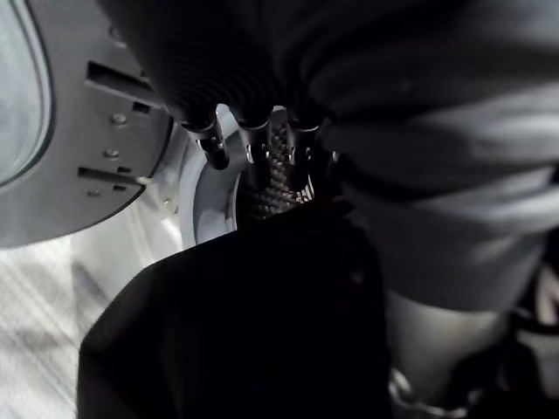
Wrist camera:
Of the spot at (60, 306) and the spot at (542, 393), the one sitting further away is the spot at (60, 306).
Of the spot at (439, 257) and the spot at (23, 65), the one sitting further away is the spot at (23, 65).
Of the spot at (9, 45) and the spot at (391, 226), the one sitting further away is the spot at (9, 45).
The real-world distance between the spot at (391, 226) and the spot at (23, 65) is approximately 8 inches.
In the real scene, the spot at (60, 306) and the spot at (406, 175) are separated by 23 inches, point to point.
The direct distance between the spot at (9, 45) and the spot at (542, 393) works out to 10 inches.
